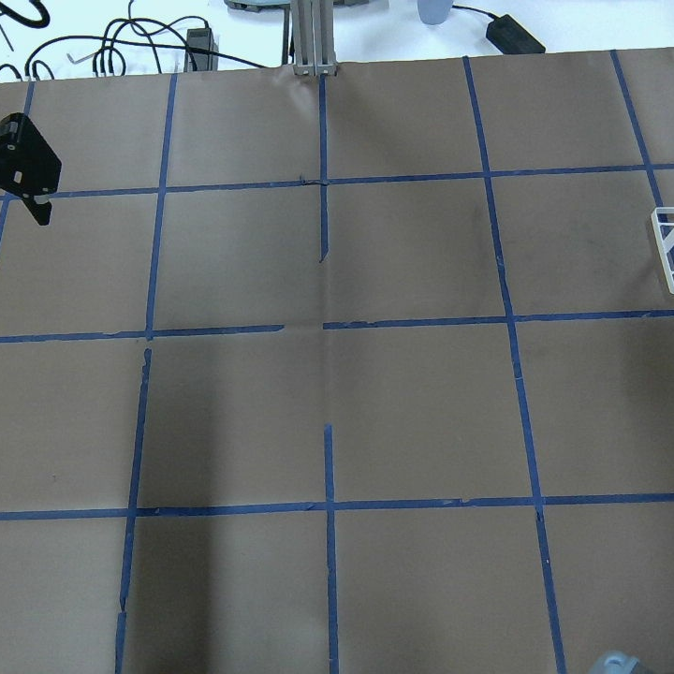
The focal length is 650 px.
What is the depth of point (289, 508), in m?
0.787
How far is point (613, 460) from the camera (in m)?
0.790
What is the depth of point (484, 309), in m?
0.880
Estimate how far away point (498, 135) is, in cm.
99.6
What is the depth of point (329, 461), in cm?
80.5
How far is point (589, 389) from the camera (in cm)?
82.6
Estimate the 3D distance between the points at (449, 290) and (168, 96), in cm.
56.7
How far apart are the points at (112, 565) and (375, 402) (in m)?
0.372
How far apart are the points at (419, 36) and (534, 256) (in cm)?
54.3
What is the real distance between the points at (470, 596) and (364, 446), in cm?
20.7
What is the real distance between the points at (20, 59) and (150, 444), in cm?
83.6
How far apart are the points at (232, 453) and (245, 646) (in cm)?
21.9
